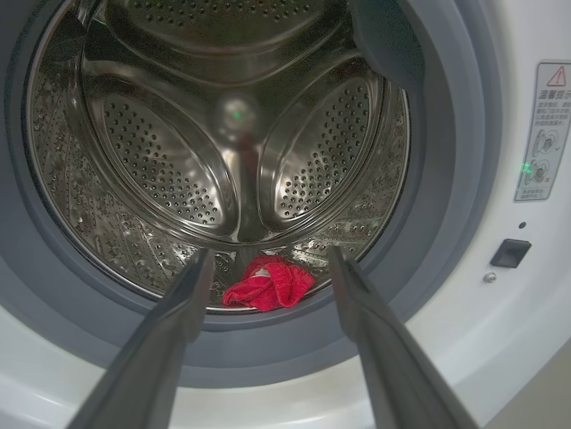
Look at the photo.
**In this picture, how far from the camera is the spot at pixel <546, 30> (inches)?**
approx. 5.4 in

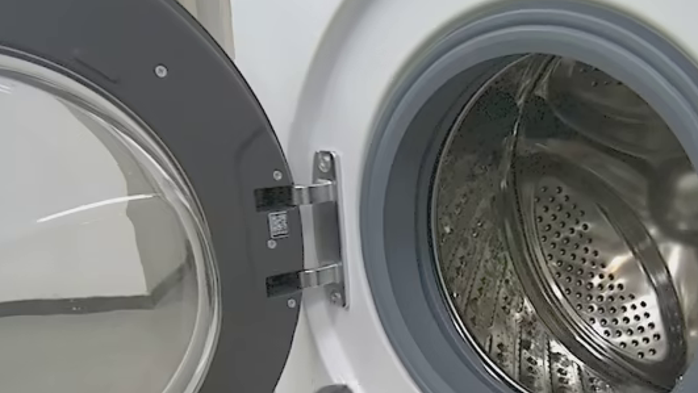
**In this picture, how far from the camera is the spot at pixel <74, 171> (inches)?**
approx. 17.6 in

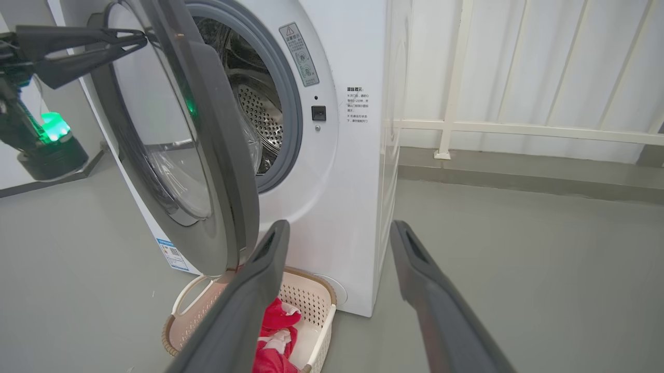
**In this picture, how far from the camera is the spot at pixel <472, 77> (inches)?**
approx. 42.3 in

